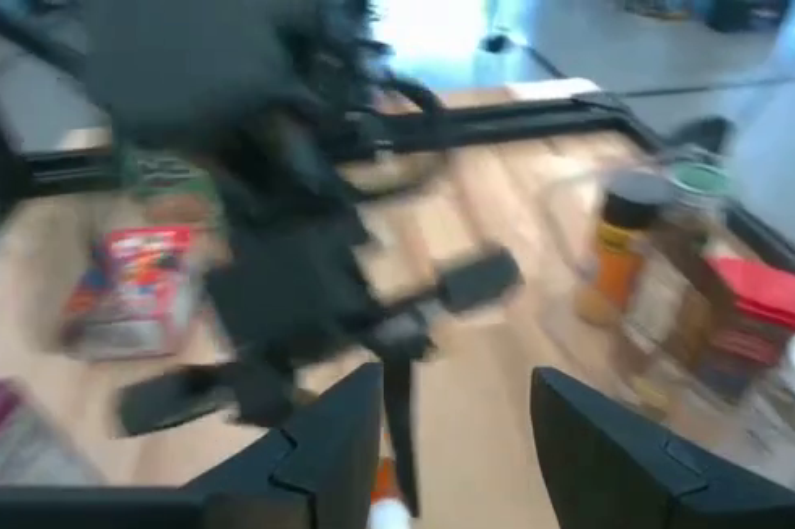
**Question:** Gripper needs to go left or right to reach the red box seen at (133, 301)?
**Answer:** left

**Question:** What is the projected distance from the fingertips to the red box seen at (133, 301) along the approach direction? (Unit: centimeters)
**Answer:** 27

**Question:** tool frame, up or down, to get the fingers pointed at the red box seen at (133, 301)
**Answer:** down

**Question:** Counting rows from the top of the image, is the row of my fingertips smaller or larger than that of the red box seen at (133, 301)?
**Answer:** larger

